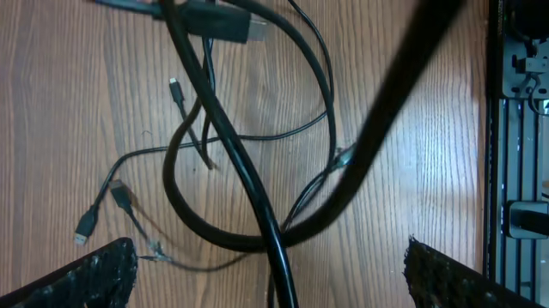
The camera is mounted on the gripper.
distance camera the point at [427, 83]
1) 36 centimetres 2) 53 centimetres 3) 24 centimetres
1)
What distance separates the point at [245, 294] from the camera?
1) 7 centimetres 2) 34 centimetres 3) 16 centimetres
2)
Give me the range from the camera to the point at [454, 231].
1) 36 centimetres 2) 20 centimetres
1)
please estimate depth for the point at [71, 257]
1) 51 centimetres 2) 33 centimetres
2)
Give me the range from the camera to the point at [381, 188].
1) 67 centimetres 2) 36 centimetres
2)
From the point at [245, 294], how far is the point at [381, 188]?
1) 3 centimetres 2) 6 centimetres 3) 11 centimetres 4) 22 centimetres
4)
